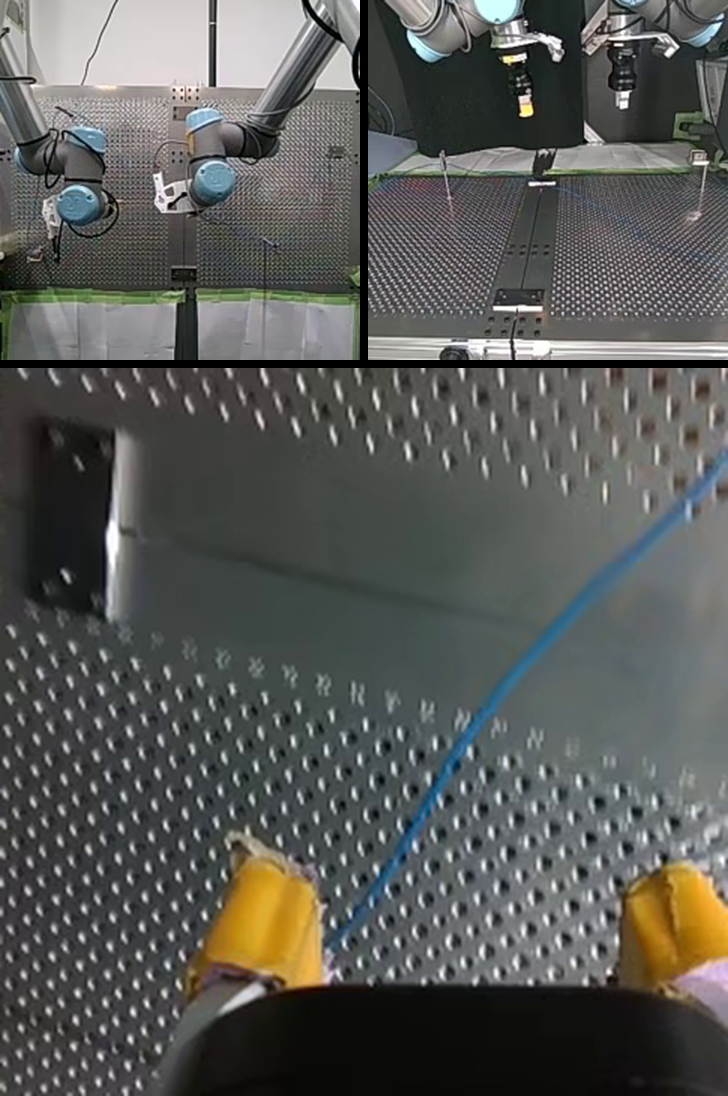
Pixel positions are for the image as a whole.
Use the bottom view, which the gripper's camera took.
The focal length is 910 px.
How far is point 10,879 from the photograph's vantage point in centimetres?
60.3

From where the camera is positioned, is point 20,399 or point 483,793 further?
point 20,399

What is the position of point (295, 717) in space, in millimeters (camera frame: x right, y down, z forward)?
(-37, -7, 511)

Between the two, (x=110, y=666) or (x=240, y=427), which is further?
(x=110, y=666)

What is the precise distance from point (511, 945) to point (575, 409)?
282mm

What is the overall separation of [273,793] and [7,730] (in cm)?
17.3

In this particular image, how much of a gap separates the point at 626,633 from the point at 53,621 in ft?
1.062

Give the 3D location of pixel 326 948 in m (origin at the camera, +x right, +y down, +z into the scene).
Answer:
(-0.022, 0.126, 0.532)

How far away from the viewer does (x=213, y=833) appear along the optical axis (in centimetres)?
54.7

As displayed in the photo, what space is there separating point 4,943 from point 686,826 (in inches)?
17.22

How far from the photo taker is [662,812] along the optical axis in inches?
17.93

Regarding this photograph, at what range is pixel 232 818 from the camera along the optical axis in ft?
1.772

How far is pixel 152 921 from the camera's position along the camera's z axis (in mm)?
575

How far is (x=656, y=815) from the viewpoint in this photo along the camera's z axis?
45.7cm

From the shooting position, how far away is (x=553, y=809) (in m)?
0.475

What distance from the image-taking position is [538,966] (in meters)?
0.498

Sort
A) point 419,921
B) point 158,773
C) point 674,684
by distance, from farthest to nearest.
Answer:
point 158,773, point 419,921, point 674,684
